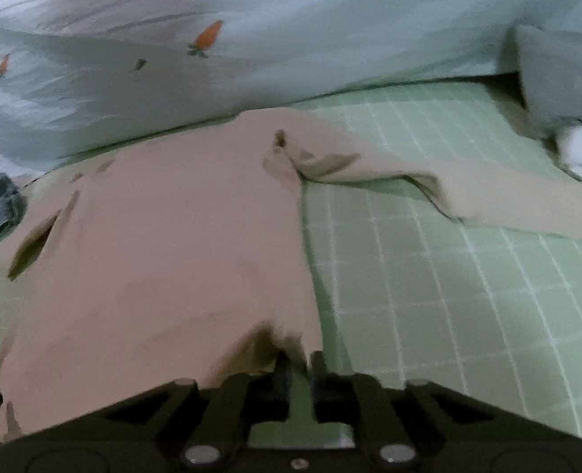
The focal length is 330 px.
Estimate the camera's range to the point at (155, 100).

50.2 centimetres

Estimate the camera's range to the point at (529, 371).

15.6 centimetres

Estimate the camera's range to the point at (142, 139).

57.9 centimetres

Estimate the camera's range to the point at (43, 236).

38.1 centimetres

Estimate the camera's range to the point at (38, 143).

56.6 centimetres

Estimate the camera's range to the point at (417, 214).

27.8 centimetres

